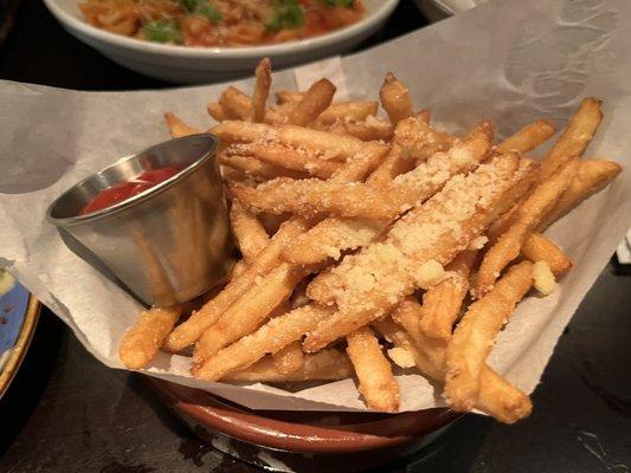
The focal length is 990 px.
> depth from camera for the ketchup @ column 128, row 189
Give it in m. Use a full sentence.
In this image, the depth of the ketchup @ column 128, row 189 is roughly 0.361 meters.
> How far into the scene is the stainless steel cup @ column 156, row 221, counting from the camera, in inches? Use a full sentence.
Along the camera's viewing axis, the stainless steel cup @ column 156, row 221 is 13.8 inches out.
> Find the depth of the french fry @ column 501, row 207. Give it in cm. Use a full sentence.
In this image, the depth of the french fry @ column 501, row 207 is roughly 34.1 centimeters.
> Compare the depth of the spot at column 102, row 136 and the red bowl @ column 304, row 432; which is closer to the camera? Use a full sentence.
Comparing the spot at column 102, row 136 with the red bowl @ column 304, row 432, the nearer to the camera is the red bowl @ column 304, row 432.
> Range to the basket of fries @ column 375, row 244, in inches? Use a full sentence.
Measured from the camera, the basket of fries @ column 375, row 244 is 13.2 inches away.
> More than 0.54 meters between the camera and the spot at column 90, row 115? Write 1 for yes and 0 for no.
0
